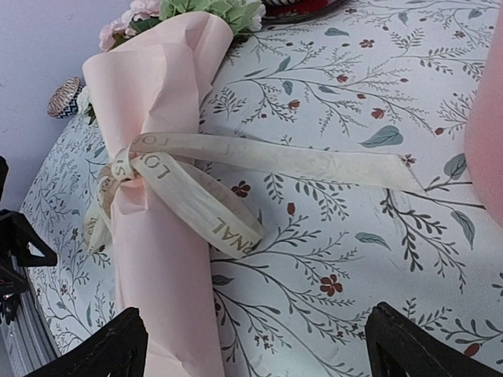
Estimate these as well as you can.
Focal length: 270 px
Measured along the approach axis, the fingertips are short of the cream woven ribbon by 0.08 m.
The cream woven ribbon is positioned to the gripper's left.
